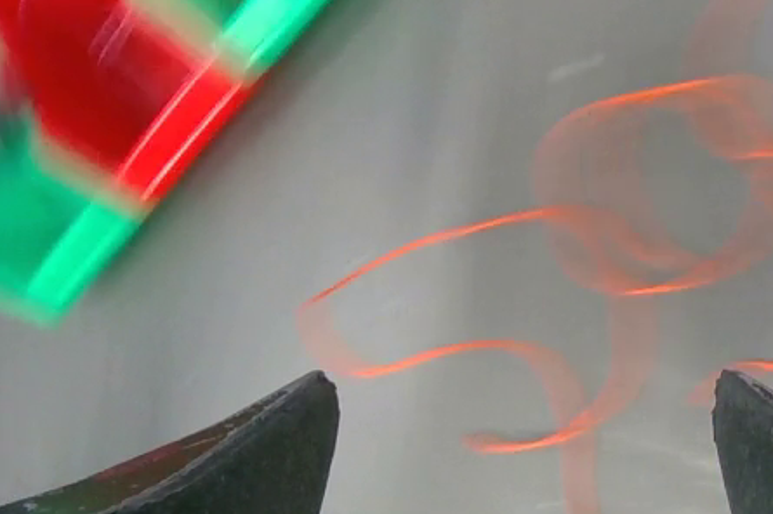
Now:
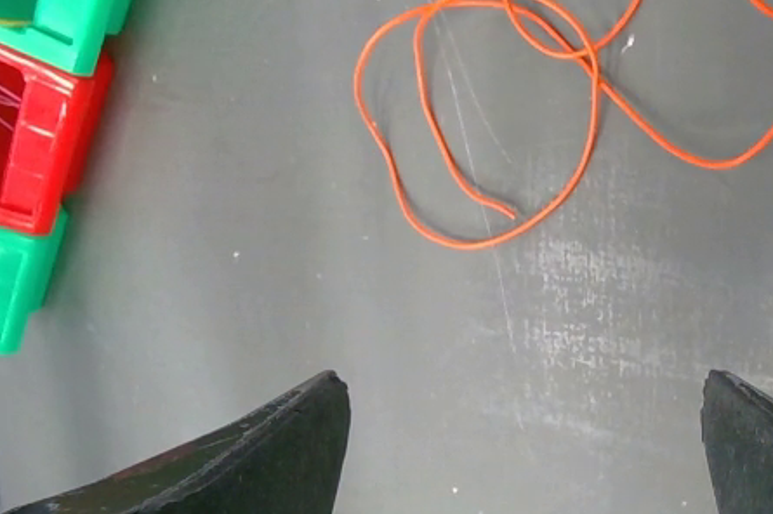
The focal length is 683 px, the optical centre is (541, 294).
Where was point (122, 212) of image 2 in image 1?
[220, 213]
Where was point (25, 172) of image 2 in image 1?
[148, 160]
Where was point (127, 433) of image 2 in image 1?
[158, 426]
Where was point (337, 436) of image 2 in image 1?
on the gripper
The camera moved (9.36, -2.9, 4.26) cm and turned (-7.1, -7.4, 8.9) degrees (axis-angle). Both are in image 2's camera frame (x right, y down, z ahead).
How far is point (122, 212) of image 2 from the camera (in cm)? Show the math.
Match in image 1: (220, 213)
Lens distortion: small
With the camera's turn undone = (220, 213) rotated by (7.1, 7.4, -8.9) degrees = (303, 175)
Disparity in x = 303 − 122 = 181 px
Pixels from centre = 303 − 541 = -238 px
Depth = (focal length × move right − pixels from centre × move ahead) / disparity = (683 × 9.36 − (-238) × 4.26) / 181 = (6392.88 − (-1013.88)) / 181 = 7406.76 / 181 = 40.9 cm
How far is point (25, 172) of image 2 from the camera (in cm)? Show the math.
Match in image 1: (148, 160)
Lens distortion: too large to triangulate
Depth ≈ 37.5 cm
